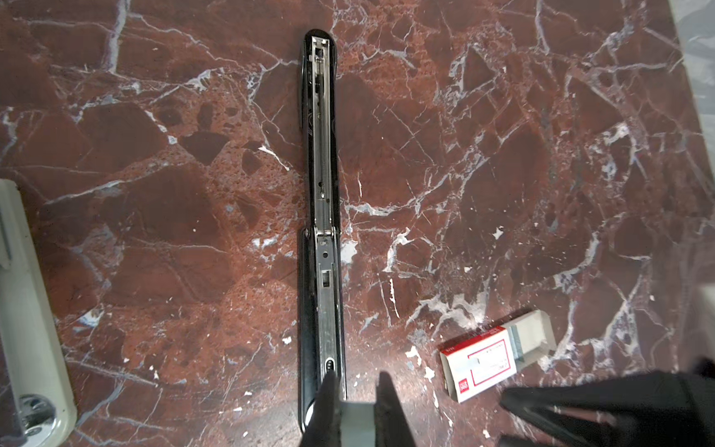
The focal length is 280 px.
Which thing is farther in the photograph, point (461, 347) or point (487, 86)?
point (487, 86)

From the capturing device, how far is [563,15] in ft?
1.106

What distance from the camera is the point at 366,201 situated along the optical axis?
24.1cm

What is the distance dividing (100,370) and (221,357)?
2.75 inches

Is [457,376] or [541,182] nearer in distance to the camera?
[457,376]

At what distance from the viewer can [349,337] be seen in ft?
0.738

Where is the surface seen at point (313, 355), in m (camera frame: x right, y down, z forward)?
(-0.032, 0.091, 0.203)

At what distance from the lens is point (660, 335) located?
13.24 inches

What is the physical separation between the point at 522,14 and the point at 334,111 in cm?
26.4

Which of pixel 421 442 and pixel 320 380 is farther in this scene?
pixel 421 442

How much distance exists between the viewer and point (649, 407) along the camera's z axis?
127 mm

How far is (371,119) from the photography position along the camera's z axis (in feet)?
0.819

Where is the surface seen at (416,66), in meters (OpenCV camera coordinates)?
(0.057, -0.140, 0.269)

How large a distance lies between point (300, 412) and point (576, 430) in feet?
0.587

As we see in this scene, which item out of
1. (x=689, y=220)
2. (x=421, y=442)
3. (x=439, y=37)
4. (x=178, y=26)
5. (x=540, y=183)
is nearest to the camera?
(x=178, y=26)

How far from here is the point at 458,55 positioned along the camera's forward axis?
0.285 metres

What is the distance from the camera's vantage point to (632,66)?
369 mm

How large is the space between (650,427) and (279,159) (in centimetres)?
26.5

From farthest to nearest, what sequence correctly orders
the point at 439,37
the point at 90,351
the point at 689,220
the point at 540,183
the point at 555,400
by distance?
the point at 689,220 → the point at 540,183 → the point at 439,37 → the point at 90,351 → the point at 555,400

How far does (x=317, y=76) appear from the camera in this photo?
0.215 meters

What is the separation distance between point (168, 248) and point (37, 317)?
0.074 m

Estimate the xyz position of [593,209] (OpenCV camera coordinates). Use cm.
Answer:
(27.6, -1.5, 32.3)

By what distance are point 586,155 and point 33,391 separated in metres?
0.515
